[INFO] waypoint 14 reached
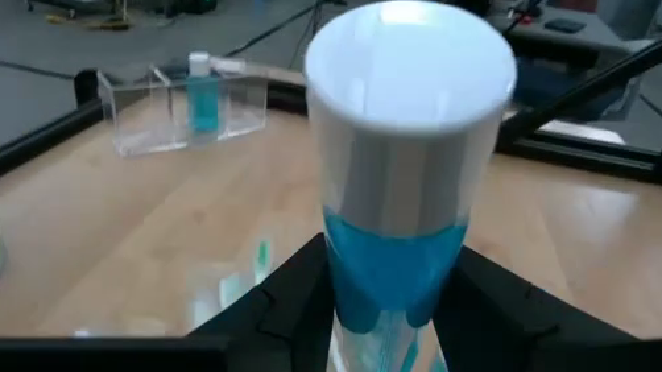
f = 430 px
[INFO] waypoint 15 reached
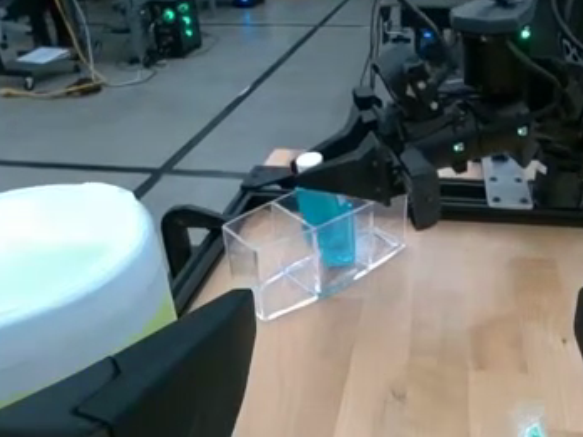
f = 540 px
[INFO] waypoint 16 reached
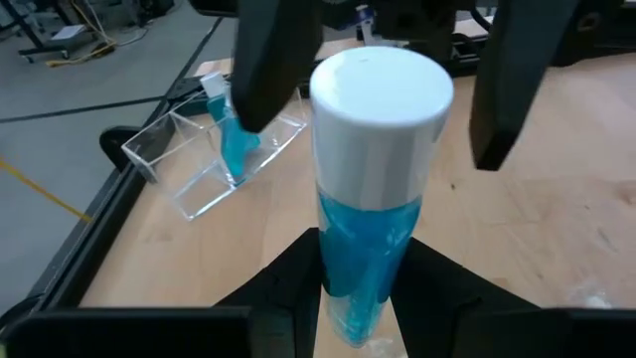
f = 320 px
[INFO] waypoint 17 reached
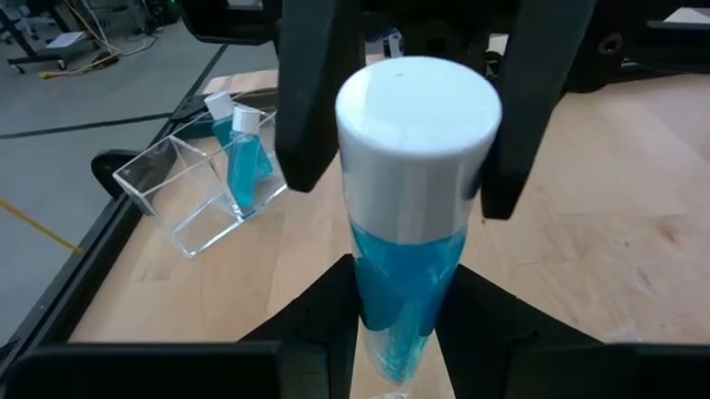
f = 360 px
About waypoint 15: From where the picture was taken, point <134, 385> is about 0.07 metres away.
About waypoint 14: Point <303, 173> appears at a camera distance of 0.47 metres.
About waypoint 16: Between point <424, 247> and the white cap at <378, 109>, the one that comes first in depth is the white cap at <378, 109>.
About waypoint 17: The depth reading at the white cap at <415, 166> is 0.05 metres.
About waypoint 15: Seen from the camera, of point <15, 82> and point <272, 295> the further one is point <15, 82>.
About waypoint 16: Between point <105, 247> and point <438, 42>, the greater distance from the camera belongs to point <438, 42>.
